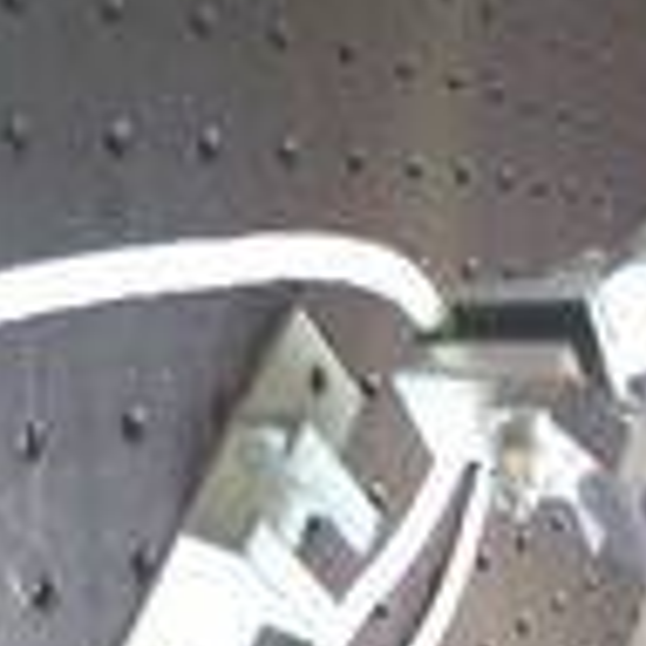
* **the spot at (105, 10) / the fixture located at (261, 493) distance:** 95 millimetres
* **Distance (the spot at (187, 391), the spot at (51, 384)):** 34 millimetres
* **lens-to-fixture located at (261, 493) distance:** 173 millimetres
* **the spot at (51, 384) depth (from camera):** 144 millimetres
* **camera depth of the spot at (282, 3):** 191 millimetres
